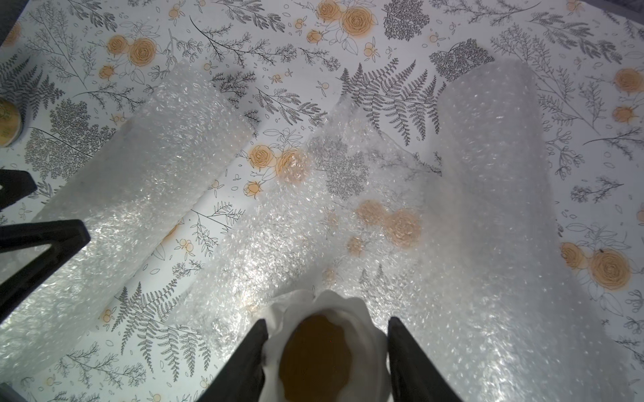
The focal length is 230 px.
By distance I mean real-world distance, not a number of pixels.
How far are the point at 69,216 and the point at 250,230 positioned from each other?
0.154 m

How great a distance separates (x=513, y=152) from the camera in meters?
0.190

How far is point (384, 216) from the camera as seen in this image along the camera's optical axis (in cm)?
26.0

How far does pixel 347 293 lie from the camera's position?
25.4cm

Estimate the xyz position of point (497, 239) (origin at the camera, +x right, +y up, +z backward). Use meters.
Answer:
(0.141, -0.028, -0.185)

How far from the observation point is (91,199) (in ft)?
0.658

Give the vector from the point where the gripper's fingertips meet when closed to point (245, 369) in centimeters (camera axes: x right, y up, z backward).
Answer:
(-2.5, 0.3, 2.6)

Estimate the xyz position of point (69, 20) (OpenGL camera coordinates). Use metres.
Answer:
(-0.365, 0.242, -0.321)

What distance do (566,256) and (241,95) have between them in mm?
413

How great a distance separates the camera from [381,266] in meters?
0.254

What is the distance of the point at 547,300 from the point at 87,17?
23.97 inches

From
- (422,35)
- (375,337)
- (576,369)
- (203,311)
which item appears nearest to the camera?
(375,337)

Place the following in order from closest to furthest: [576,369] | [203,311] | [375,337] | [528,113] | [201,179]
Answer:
[375,337] → [576,369] → [528,113] → [201,179] → [203,311]

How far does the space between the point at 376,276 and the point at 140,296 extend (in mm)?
281

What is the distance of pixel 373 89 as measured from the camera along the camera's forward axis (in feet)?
0.918

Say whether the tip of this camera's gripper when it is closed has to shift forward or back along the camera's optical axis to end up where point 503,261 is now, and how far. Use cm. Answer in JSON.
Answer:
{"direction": "forward", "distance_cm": 8.3}

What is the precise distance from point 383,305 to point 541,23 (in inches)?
14.63

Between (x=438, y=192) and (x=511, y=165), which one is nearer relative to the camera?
(x=511, y=165)

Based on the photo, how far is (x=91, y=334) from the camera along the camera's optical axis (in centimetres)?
26.7

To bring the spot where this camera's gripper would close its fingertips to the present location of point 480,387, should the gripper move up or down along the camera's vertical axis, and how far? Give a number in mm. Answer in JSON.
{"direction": "down", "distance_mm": 83}

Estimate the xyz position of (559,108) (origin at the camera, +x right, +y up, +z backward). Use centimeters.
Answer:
(27.3, 10.3, -26.2)

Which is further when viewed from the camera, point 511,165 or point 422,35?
point 422,35

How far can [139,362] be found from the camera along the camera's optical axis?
0.850 feet

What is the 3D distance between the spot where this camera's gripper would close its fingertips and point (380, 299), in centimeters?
17.3

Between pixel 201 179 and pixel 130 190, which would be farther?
pixel 201 179

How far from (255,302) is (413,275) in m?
0.180

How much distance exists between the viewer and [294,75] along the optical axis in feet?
0.949
